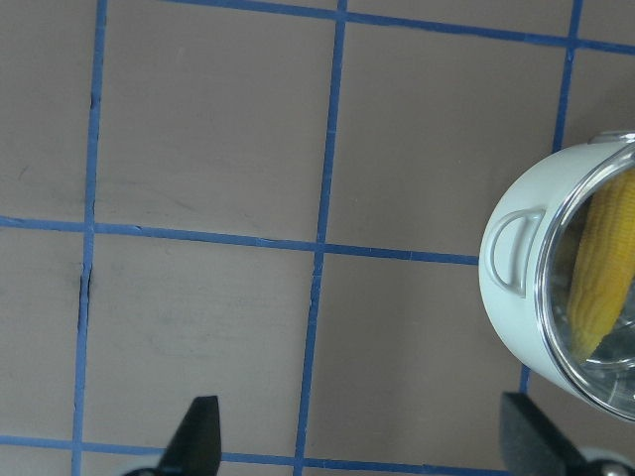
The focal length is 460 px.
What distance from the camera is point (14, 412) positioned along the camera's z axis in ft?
1.589

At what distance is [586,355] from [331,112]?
33.9 cm

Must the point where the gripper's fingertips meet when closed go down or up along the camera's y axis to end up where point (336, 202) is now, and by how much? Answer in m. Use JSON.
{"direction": "up", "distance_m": 0.094}

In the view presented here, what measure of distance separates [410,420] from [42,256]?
0.427m

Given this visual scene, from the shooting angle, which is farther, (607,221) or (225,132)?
(225,132)

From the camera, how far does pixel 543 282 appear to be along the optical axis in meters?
0.360

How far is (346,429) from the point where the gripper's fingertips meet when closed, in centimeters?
37.3

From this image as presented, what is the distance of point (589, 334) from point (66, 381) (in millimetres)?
525

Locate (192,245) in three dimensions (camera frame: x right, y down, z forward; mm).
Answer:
(-134, 9, 477)

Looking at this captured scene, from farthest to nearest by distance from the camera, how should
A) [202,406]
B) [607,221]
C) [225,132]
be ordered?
[225,132], [607,221], [202,406]

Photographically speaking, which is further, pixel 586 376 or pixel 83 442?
pixel 83 442

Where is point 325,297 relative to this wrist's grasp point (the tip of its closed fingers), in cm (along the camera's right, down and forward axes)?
(-0.7, 0.6, 32.7)

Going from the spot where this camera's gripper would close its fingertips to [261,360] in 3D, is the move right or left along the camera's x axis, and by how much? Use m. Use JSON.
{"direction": "left", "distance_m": 0.076}

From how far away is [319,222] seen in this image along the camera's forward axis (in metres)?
0.481

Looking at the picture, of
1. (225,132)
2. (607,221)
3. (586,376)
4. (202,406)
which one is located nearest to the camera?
(202,406)

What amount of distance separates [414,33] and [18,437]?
59.5 centimetres

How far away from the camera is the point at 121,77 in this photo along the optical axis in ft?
1.508

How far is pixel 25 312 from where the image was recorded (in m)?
0.476

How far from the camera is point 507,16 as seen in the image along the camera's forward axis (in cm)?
47.1

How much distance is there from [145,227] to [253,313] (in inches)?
5.64

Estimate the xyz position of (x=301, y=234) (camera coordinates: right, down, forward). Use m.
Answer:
(-0.022, -0.003, 0.481)

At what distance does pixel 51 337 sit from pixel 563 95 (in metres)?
0.594

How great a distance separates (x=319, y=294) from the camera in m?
0.487

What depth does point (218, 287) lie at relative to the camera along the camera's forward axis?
0.482m

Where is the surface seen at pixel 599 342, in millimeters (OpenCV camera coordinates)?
(260, 99, 428)

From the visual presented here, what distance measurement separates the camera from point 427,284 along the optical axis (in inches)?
19.33

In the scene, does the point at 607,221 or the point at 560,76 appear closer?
the point at 607,221
